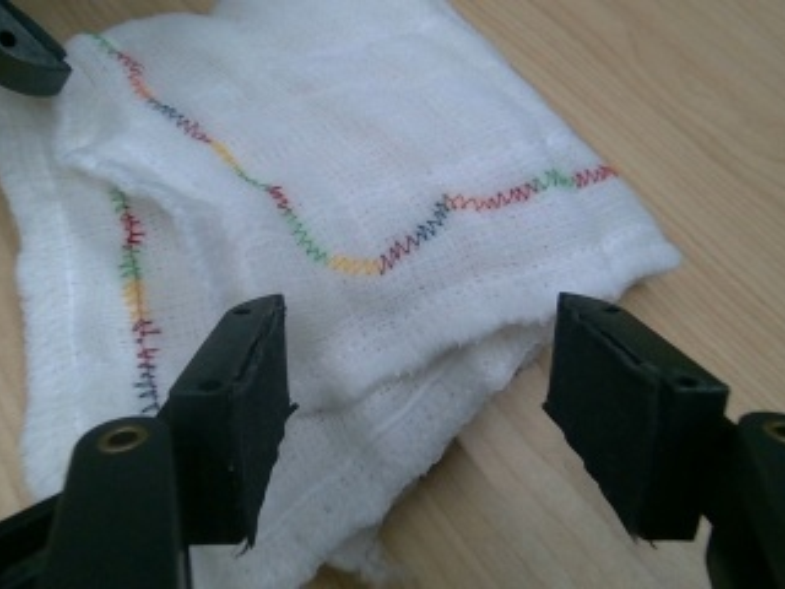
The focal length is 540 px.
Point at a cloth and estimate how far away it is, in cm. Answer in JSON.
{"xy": [347, 222], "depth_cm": 12.3}
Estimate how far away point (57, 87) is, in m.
0.121
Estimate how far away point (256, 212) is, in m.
0.118
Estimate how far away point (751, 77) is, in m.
0.203
